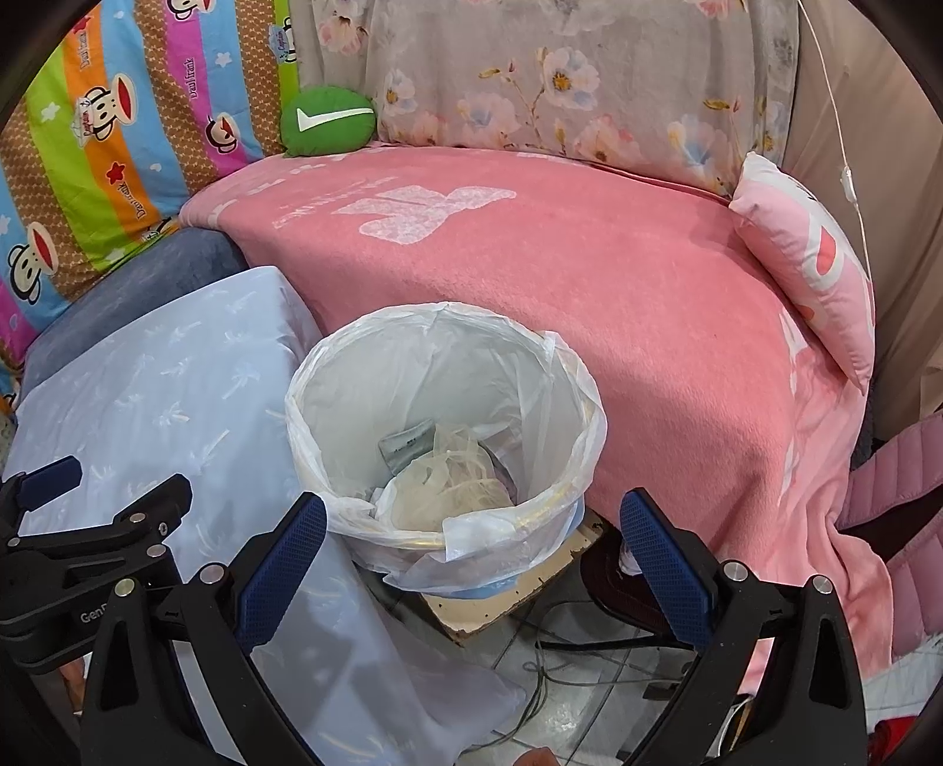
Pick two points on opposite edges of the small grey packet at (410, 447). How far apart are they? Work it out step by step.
Real span: about 7.2 cm
Endpoints: (383, 460), (433, 437)
Span in pixels = sqrt((433 - 383)^2 + (460 - 437)^2) = 55 px
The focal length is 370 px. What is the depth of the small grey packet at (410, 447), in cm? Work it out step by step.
Depth = focal length * real span / span in pixels = 370 * 7.2 / 55 = 48.4 cm
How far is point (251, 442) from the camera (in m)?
0.269
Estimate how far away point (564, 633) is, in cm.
76.8
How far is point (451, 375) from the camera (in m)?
0.417
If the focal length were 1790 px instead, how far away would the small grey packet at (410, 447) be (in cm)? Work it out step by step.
Depth = focal length * real span / span in pixels = 1790 * 7.2 / 55 = 234.3 cm
